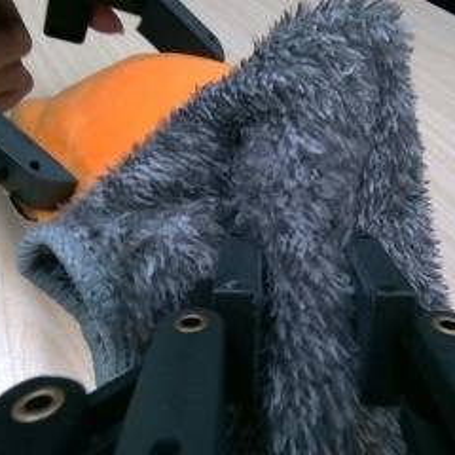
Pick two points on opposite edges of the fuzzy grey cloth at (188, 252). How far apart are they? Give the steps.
True size ~ 11.6 cm
Edges: (24, 276), (430, 217)
Size in pixels = sqrt((430 - 24)**2 + (276 - 217)**2) = 410 px
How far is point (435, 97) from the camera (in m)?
0.36
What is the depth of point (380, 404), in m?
0.08
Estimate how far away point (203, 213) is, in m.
0.10
